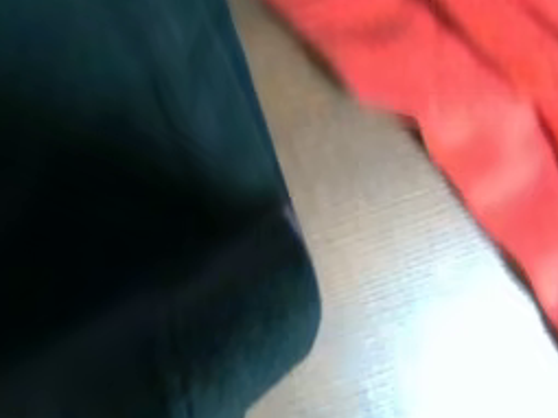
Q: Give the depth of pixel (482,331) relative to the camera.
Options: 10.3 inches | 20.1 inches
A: 10.3 inches
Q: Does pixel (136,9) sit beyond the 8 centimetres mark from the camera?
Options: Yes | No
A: Yes
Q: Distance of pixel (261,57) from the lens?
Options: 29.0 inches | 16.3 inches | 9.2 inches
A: 9.2 inches
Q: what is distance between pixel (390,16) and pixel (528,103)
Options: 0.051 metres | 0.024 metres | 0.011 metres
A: 0.051 metres
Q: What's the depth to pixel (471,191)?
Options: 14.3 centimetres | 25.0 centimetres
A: 25.0 centimetres
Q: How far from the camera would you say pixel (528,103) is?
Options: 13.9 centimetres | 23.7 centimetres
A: 23.7 centimetres
